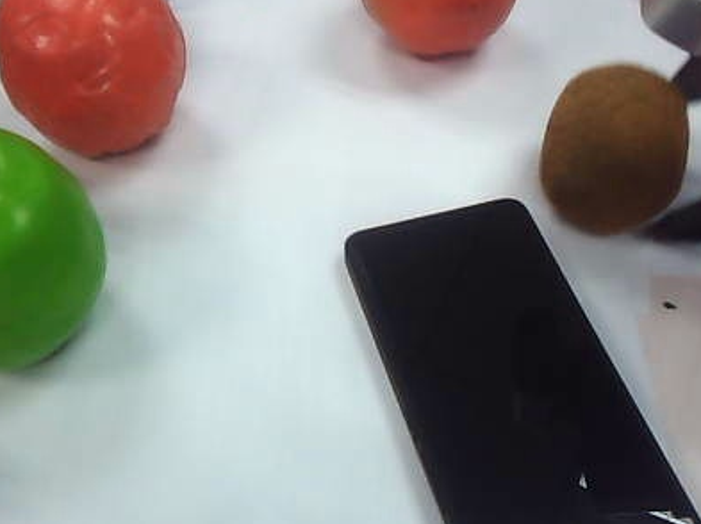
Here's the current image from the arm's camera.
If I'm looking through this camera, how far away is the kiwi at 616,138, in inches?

approximately 12.2 in

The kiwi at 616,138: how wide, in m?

approximately 0.055 m

